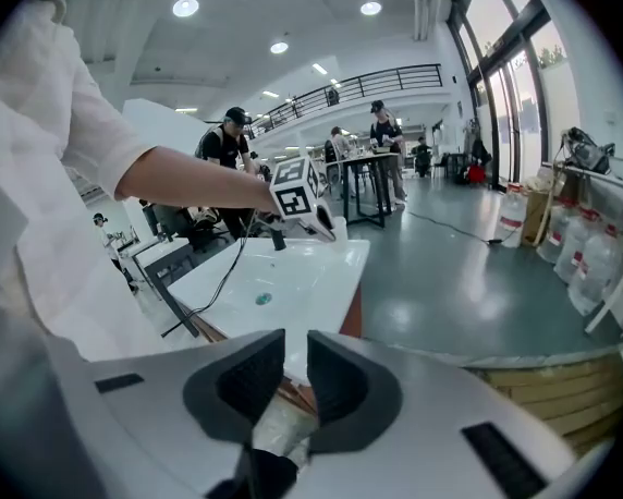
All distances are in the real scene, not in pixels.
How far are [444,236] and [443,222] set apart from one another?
0.376 m

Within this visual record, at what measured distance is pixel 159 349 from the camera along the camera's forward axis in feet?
3.442

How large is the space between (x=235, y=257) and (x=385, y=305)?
827 mm

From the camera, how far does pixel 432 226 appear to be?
5.167ft

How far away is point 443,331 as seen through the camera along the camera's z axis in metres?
0.645

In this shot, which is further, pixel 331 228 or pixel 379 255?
pixel 379 255

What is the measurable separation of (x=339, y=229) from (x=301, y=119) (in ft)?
21.681

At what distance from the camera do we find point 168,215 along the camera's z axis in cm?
198.7

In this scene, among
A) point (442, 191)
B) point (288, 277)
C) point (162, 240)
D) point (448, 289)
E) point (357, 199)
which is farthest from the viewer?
point (442, 191)

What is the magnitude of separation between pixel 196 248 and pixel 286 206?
274.6 cm

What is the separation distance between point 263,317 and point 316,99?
7.410m

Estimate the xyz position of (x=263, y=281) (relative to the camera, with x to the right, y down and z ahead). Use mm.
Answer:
(-138, 93, 455)

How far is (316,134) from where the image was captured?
18.755 feet

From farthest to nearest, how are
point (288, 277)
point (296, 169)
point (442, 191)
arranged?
point (442, 191) > point (288, 277) > point (296, 169)

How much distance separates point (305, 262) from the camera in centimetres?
48.9

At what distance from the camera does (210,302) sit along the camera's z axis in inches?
15.49

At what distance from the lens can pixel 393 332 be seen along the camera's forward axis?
2.396 ft

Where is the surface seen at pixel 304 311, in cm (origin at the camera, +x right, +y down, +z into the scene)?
(-1.3, 12.6, 32.4)

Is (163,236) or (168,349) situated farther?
(163,236)

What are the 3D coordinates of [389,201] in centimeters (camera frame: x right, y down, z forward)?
(97.2, -59.7, 191.5)

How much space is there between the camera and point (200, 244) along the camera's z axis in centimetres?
238.3

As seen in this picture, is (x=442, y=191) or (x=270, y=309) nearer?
(x=270, y=309)

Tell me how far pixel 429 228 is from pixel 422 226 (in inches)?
3.64
